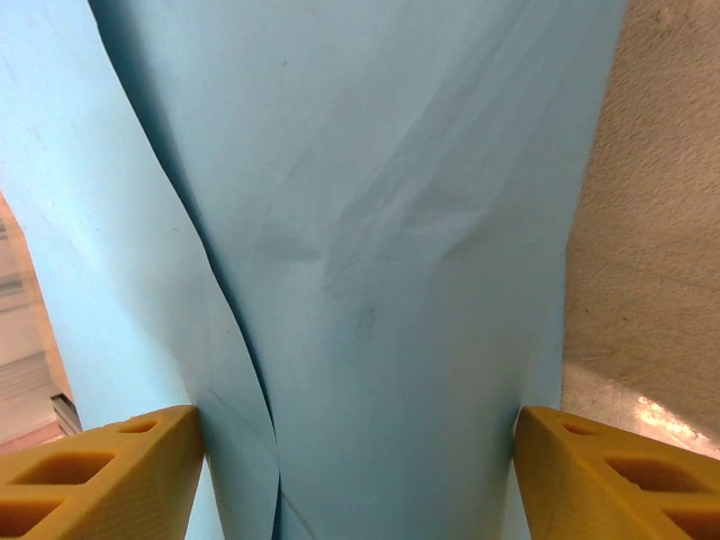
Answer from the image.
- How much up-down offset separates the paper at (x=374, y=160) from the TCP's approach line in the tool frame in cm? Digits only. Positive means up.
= +5
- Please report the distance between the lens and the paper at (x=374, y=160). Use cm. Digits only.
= 8
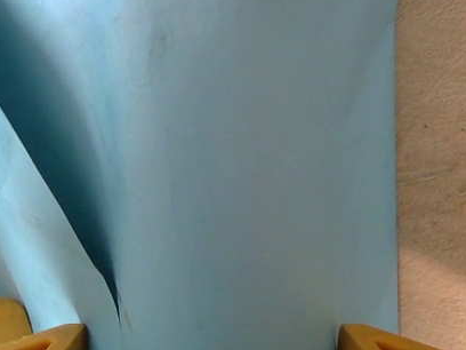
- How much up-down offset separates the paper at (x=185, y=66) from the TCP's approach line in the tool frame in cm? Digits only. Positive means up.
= +6
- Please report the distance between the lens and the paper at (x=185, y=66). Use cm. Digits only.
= 8
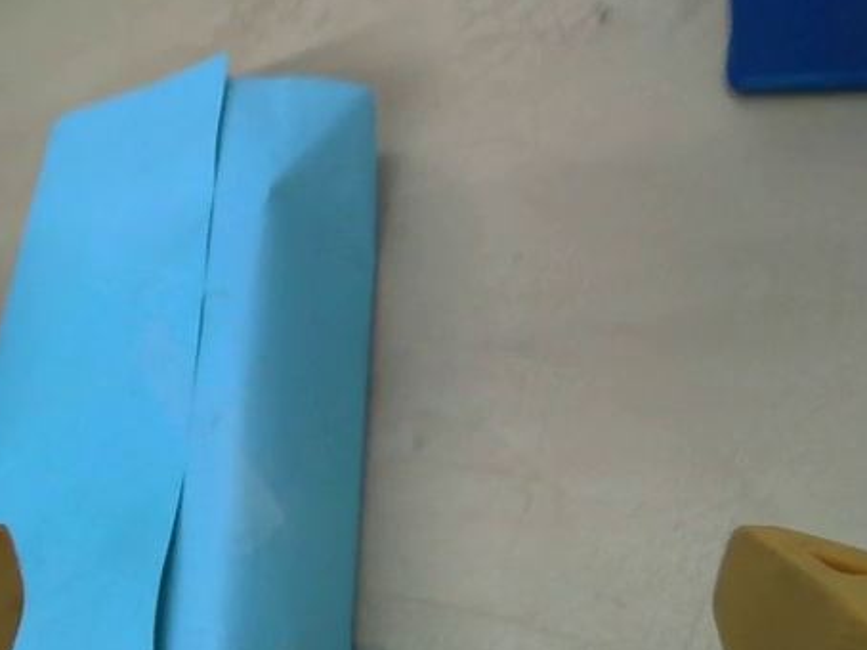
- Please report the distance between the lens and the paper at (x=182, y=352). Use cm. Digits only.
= 26
